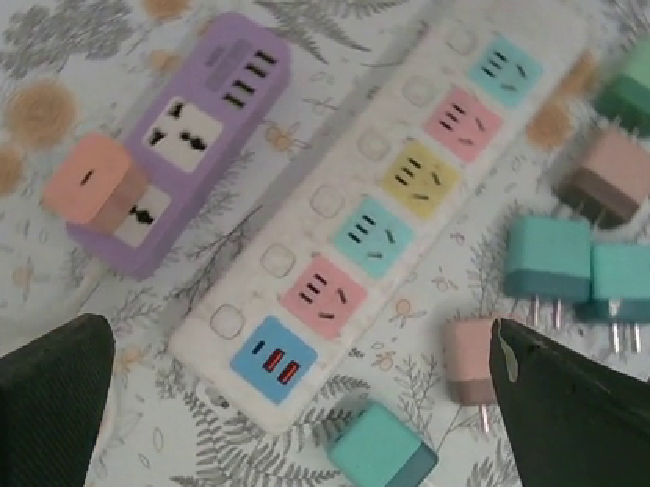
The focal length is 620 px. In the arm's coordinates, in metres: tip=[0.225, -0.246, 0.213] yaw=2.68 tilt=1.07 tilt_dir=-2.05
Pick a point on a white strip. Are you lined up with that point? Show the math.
White strip: pixel (401, 188)
Going straight down, the gripper lands at: (289, 353)
Offset right in the picture: about 0.060 m
Offset up in the picture: about 0.090 m
Picture right, in the arm's axes = (cos(yaw), sin(yaw)) = (cos(2.68), sin(2.68)) = (-0.895, 0.445)
Picture up, in the arm's axes = (-sin(yaw), cos(yaw)) = (-0.445, -0.895)
Move = offset right * picture right + offset up * picture up = 0.060 * (-0.895, 0.445) + 0.090 * (-0.445, -0.895) = (-0.094, -0.054) m
Target = tip + move = (0.225, -0.246) + (-0.094, -0.054) = (0.131, -0.300) m
Distance to move = sqrt((-0.094)^2 + (-0.054)^2) = 0.108 m
Lined up (within 0.02 m)? 0.108 >= 0.02, so no
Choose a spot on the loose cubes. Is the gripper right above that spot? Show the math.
Loose cubes: pixel (547, 259)
Going straight down, the gripper lands at: (289, 353)
Offset right in the picture: about 0.141 m
Offset up in the picture: about 0.052 m
Picture right, in the arm's axes = (cos(yaw), sin(yaw)) = (cos(2.68), sin(2.68)) = (-0.895, 0.445)
Picture up, in the arm's axes = (-sin(yaw), cos(yaw)) = (-0.445, -0.895)
Move = offset right * picture right + offset up * picture up = 0.141 * (-0.895, 0.445) + 0.052 * (-0.445, -0.895) = (-0.149, 0.016) m
Target = tip + move = (0.225, -0.246) + (-0.149, 0.016) = (0.076, -0.230) m
Distance to move = sqrt((-0.149)^2 + 0.016^2) = 0.150 m
Lined up (within 0.02 m)? 0.150 >= 0.02, so no
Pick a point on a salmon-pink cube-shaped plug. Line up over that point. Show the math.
Salmon-pink cube-shaped plug: pixel (96, 185)
Going straight down, the gripper lands at: (289, 353)
Offset right in the picture: about -0.092 m
Offset up in the picture: about 0.076 m
Picture right, in the arm's axes = (cos(yaw), sin(yaw)) = (cos(2.68), sin(2.68)) = (-0.895, 0.445)
Picture up, in the arm's axes = (-sin(yaw), cos(yaw)) = (-0.445, -0.895)
Move = offset right * picture right + offset up * picture up = -0.092 * (-0.895, 0.445) + 0.076 * (-0.445, -0.895) = (0.049, -0.109) m
Target = tip + move = (0.225, -0.246) + (0.049, -0.109) = (0.274, -0.355) m
Distance to move = sqrt(0.049^2 + (-0.109)^2) = 0.120 m
Lined up before the move (within 0.02 m)? 0.120 >= 0.02, so no
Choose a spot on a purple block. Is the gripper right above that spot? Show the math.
Purple block: pixel (190, 133)
Going straight down, the gripper lands at: (289, 353)
Offset right in the picture: about -0.056 m
Offset up in the picture: about 0.119 m
Picture right, in the arm's axes = (cos(yaw), sin(yaw)) = (cos(2.68), sin(2.68)) = (-0.895, 0.445)
Picture up, in the arm's axes = (-sin(yaw), cos(yaw)) = (-0.445, -0.895)
Move = offset right * picture right + offset up * picture up = -0.056 * (-0.895, 0.445) + 0.119 * (-0.445, -0.895) = (-0.003, -0.131) m
Target = tip + move = (0.225, -0.246) + (-0.003, -0.131) = (0.222, -0.377) m
Distance to move = sqrt((-0.003)^2 + (-0.131)^2) = 0.131 m
Lined up (within 0.02 m)? 0.131 >= 0.02, so no
